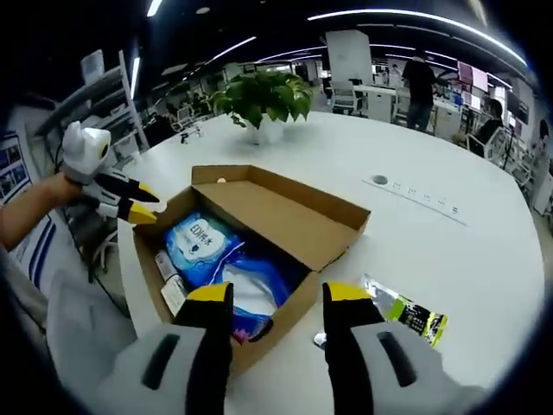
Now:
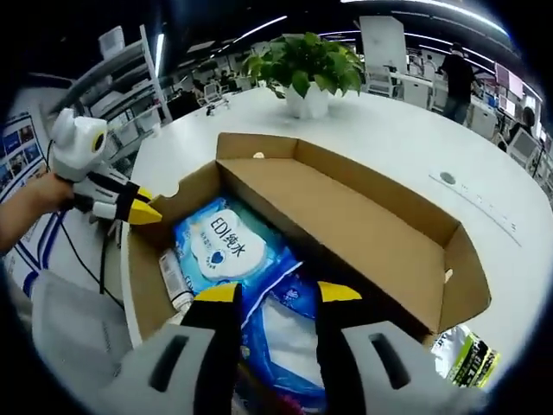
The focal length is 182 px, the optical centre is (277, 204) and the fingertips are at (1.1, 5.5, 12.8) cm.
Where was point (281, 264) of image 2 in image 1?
[232, 244]
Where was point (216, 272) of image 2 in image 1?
[194, 256]
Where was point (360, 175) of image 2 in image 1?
[294, 188]
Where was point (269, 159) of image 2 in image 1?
[229, 182]
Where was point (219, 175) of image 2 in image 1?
[194, 196]
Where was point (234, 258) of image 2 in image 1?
[206, 246]
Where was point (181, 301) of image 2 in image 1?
[171, 280]
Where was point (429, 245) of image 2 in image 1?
[342, 230]
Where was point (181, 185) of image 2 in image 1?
[168, 204]
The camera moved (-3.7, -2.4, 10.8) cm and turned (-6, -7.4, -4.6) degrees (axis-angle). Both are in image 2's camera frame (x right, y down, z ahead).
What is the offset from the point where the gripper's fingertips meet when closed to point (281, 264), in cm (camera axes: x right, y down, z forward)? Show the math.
In image 1: (232, 244)
Lens distortion: small
Without the rotation = (232, 244) rotated by (6, 7.4, 4.6) degrees = (255, 221)
Shift in y = 221 − 264 = -43 px
Pixels from centre = 221 − 204 = 17 px
Depth = (focal length × move down − pixels from centre × move ahead) ÷ shift = (182 × (-2.4) − 17 × 10.8) ÷ (-43) = (-436.8 − 183.6) ÷ (-43) = -620.4 ÷ (-43) = 14.4 cm
Right of the camera ≈ 0.3 cm
Down from the camera ≈ 4.9 cm
From the fingertips = (right, down, depth) − fingertips = (0.3, 4.9, 14.4) − (1.1, 5.5, 12.8) = (-0.8, -0.6, 1.6) cm
Between the fingers? no
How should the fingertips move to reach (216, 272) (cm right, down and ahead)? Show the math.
In image 1: (194, 256)
Lens distortion: small
Without the rotation = (194, 256) rotated by (6, 7.4, 4.6) degrees = (220, 229)
Shift in y = 229 − 272 = -43 px
Pixels from centre = 229 − 204 = 25 px
Depth = (focal length × move down − pixels from centre × move ahead) ÷ shift = (182 × (-2.4) − 25 × 10.8) ÷ (-43) = (-436.8 − 270) ÷ (-43) = -706.8 ÷ (-43) = 16.4 cm
Right of the camera ≈ -6.0 cm
Down from the camera ≈ 6.8 cm
From the fingertips = (right, down, depth) − fingertips = (-6.0, 6.8, 16.4) − (1.1, 5.5, 12.8) = (-7.1, 1.3, 3.6) cm
Between the fingers? no
